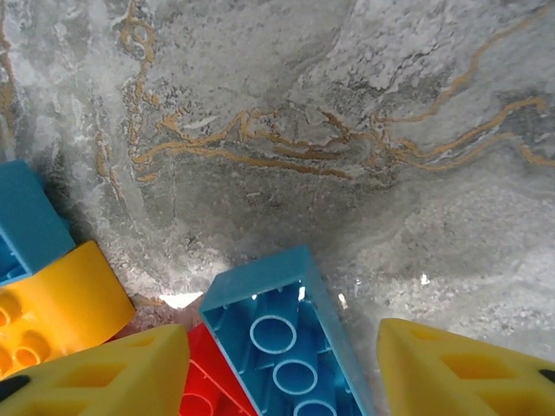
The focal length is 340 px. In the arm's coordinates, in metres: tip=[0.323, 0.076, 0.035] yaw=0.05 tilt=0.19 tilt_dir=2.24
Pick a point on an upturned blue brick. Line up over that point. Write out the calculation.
Upturned blue brick: pixel (260, 303)
Where the gripper would land: (282, 336)
Error right in the picture ≈ -0.007 m
Error up in the picture ≈ 0.007 m
Picture right, in the arm's axes = (cos(yaw), sin(yaw)) = (cos(0.05), sin(0.05)) = (0.999, 0.050)
Picture up, in the arm's axes = (-sin(yaw), cos(yaw)) = (-0.050, 0.999)
Move = error right × picture right + error up × picture up = -0.007 × (0.999, 0.050) + 0.007 × (-0.050, 0.999) = (-0.007, 0.007) m
Goal = tip + move = (0.323, 0.076) + (-0.007, 0.007) = (0.316, 0.083) m
Distance to move = √((-0.007)² + 0.007²) = 0.010 m
Lined up before moving (within 0.02 m)? 0.010 < 0.02, so yes
